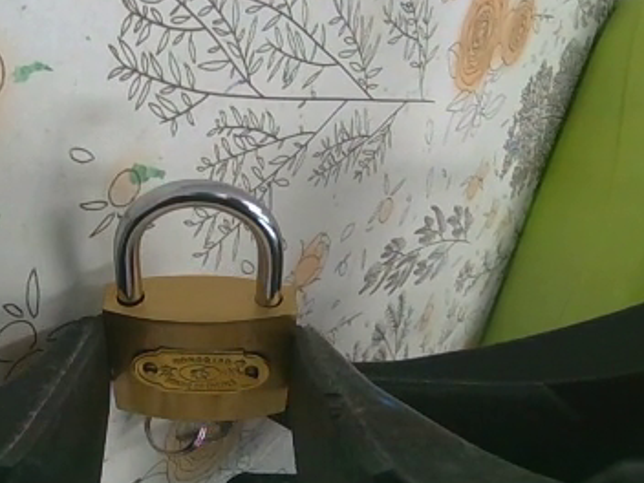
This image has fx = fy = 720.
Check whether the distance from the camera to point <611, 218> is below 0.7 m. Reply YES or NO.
YES

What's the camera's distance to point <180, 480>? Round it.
20 cm

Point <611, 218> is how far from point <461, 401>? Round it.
24 cm

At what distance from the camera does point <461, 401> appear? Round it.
19 cm

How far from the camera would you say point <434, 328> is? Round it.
36 cm

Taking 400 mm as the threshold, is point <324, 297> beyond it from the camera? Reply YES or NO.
NO

